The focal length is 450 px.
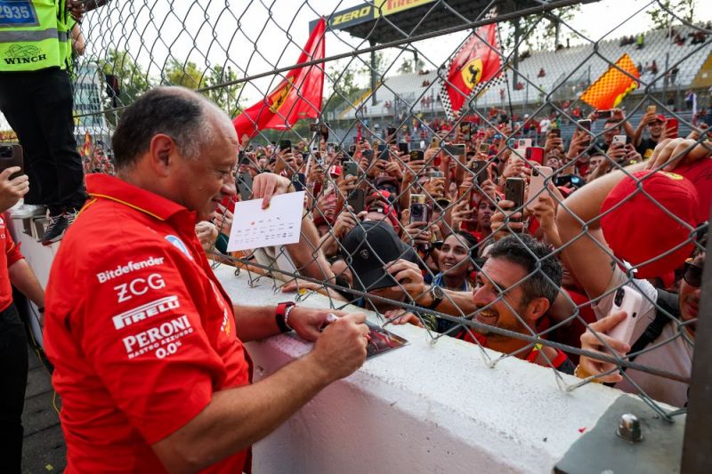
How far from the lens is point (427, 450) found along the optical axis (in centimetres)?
102

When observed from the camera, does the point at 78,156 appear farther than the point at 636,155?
No

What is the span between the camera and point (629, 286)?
107 centimetres

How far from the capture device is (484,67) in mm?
2354

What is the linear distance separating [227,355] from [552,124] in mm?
8950

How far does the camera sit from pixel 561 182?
3.29m

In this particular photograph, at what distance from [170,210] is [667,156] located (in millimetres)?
1327

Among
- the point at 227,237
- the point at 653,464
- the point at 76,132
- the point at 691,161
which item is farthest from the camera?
the point at 76,132

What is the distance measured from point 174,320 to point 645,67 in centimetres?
2677

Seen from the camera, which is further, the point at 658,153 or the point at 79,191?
the point at 79,191

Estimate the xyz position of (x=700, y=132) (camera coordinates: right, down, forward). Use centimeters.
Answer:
(56, -17, 74)

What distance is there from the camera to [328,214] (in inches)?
151

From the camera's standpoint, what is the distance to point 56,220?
10.2 ft

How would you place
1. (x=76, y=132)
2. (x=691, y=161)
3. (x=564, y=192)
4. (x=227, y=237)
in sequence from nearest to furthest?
(x=691, y=161) → (x=564, y=192) → (x=227, y=237) → (x=76, y=132)

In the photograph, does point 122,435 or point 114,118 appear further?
point 114,118

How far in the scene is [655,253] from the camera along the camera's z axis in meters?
1.31

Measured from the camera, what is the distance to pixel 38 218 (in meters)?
3.73

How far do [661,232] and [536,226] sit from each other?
5.41 feet

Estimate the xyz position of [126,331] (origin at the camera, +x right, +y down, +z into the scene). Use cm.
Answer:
(-43, 18, 85)

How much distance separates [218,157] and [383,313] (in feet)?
3.03

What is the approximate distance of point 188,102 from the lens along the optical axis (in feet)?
3.85

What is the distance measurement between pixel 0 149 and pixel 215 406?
7.82ft

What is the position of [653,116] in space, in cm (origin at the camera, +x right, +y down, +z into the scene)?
(281, -114, 427)
